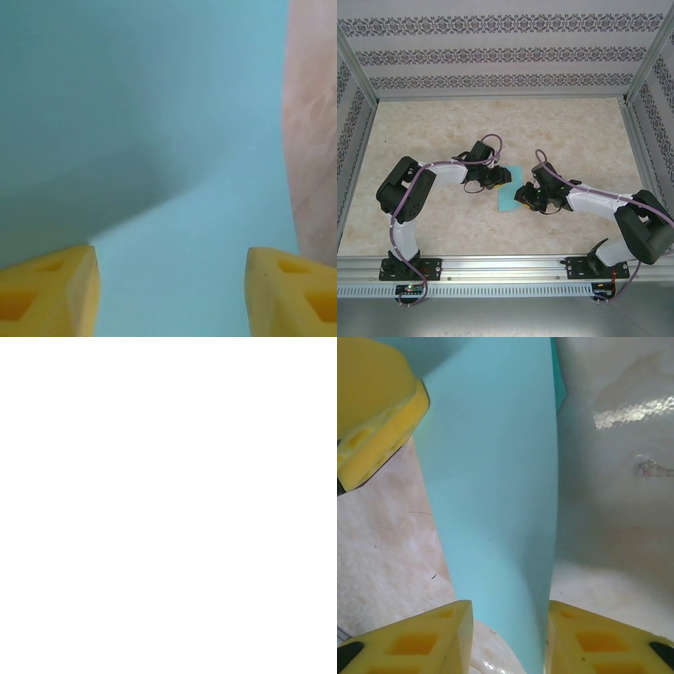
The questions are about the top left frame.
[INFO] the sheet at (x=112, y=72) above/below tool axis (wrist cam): 43 mm up
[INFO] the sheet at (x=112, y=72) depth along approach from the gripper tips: 10 mm
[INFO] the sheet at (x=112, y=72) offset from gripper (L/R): 12 mm left
